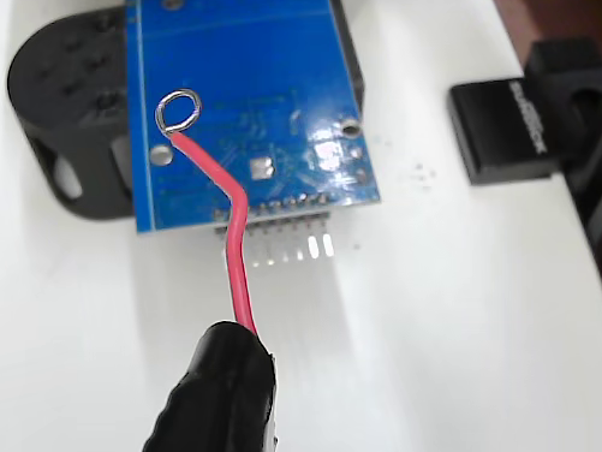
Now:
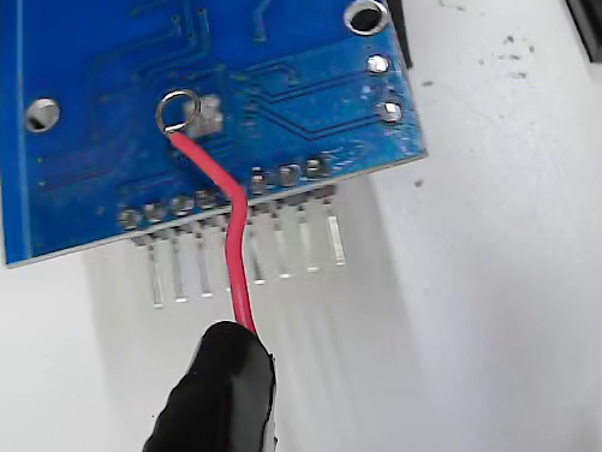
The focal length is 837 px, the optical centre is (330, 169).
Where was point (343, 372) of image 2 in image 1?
[302, 350]
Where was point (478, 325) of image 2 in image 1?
[388, 329]
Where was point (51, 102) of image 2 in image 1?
[166, 150]
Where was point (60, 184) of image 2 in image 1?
[173, 194]
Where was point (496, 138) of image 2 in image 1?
[406, 223]
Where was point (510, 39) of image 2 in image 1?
[420, 166]
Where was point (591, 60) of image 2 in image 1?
[472, 184]
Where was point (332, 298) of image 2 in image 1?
[297, 306]
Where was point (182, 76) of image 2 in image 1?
[249, 146]
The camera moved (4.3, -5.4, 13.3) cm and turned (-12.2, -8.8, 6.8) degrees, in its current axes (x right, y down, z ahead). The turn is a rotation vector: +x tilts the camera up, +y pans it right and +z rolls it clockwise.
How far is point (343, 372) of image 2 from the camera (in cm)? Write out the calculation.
Match in image 1: (302, 350)
Lens distortion: too large to triangulate
Estimated depth ≈ 21.4 cm
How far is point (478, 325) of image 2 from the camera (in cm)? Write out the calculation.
Match in image 1: (388, 329)
Lens distortion: small
Without the rotation = (388, 329) rotated by (12.2, 8.8, -6.8) degrees = (526, 135)
Parallax in y = 135 − 325 = -190 px
Pixels from centre = 135 − 169 = -34 px
Depth = (focal length × move down − pixels from centre × move ahead) / parallax = (837 × (-5.4) − (-34) × 13.3) / (-190) = (-4519.8 − (-452.2)) / (-190) = -4067.6 / (-190) = 21.4 cm
